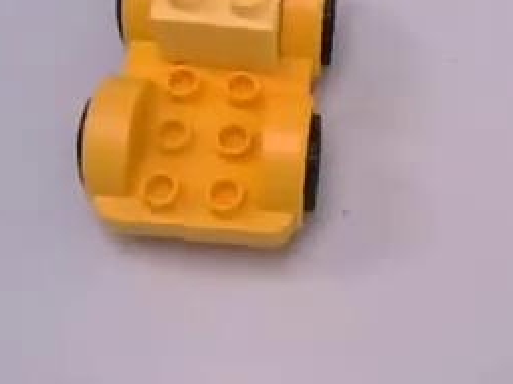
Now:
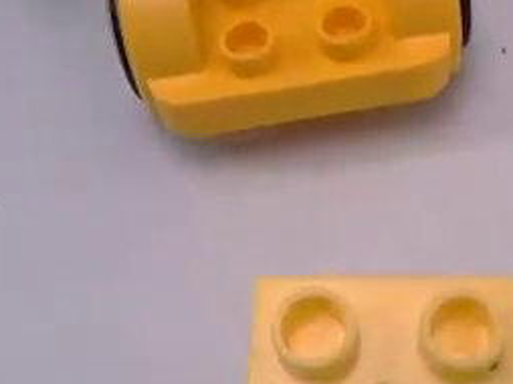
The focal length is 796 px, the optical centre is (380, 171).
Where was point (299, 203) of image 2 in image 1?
[176, 288]
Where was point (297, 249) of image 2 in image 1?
[164, 321]
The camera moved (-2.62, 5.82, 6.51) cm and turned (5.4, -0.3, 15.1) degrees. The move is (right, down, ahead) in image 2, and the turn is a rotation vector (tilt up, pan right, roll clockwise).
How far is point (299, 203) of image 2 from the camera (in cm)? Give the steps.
In image 1: (176, 288)
Lens distortion: small
Without the rotation = (176, 288) rotated by (-5.4, 0.3, -15.1) degrees = (224, 415)
Shift in y = 415 - 203 = 212 px
Pixels from centre = 415 - 171 = 244 px
Depth = (focal length * move down - pixels from centre * move ahead) / shift = (796 * 5.82 - 244 * 6.51) / 212 = (4632.72 - 1588.44) / 212 = 3044.28 / 212 = 14.4 cm
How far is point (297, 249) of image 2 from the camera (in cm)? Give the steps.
In image 1: (164, 321)
Lens distortion: small
Without the rotation = (164, 321) rotated by (-5.4, 0.3, -15.1) degrees = (221, 452)
Shift in y = 452 - 249 = 203 px
Pixels from centre = 452 - 171 = 281 px
Depth = (focal length * move down - pixels from centre * move ahead) / shift = (796 * 5.82 - 281 * 6.51) / 203 = (4632.72 - 1829.31) / 203 = 2803.41 / 203 = 13.8 cm
